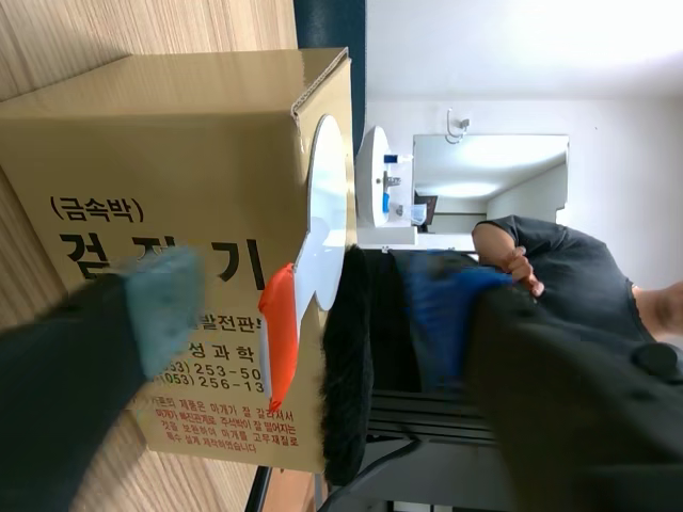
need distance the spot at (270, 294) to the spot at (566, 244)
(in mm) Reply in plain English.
Going straight from the spot at (270, 294) to the spot at (566, 244) covers 1087 mm.
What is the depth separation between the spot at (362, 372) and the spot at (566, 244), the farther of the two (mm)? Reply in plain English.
The depth gap between the spot at (362, 372) and the farther spot at (566, 244) is 848 mm.
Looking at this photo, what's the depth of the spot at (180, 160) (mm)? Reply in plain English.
The camera sees the spot at (180, 160) at a depth of 119 mm.
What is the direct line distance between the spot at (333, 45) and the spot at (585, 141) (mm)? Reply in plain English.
The distance from the spot at (333, 45) to the spot at (585, 141) is 2358 mm.
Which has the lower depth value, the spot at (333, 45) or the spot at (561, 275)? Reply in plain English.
In the comparison between the spot at (333, 45) and the spot at (561, 275), the closer to the camera is the spot at (333, 45).
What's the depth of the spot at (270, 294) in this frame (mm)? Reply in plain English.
As far as I can tell, the spot at (270, 294) is 90 mm from the camera.
